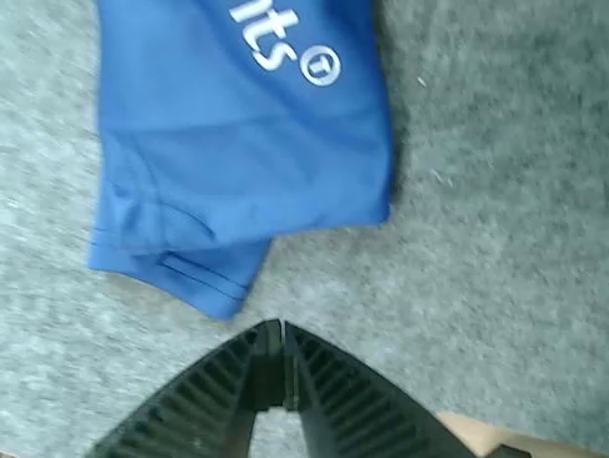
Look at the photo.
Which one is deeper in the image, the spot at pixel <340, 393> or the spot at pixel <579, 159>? spot at pixel <579, 159>
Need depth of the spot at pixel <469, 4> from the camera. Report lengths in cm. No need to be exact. 21
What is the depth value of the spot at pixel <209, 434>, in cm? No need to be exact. 9
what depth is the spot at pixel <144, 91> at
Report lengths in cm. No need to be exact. 20
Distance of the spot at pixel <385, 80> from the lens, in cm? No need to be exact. 21
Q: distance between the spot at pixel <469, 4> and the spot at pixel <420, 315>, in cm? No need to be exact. 12
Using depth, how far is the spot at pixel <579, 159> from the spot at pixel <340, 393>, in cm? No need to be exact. 15
